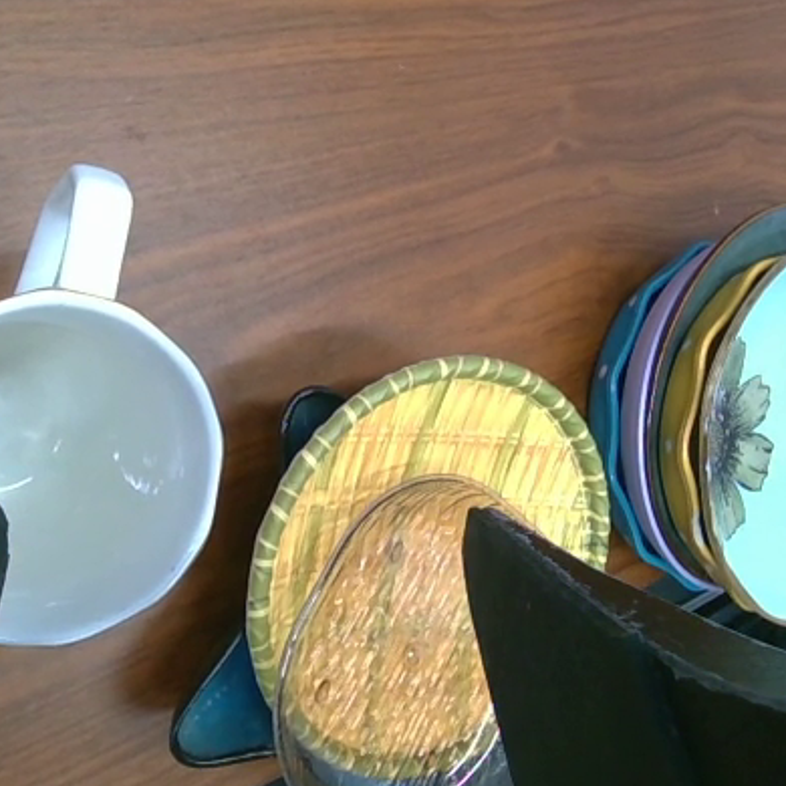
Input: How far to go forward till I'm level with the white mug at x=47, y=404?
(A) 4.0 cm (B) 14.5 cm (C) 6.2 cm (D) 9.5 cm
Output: D
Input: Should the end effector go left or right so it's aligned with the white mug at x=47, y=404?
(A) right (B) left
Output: B
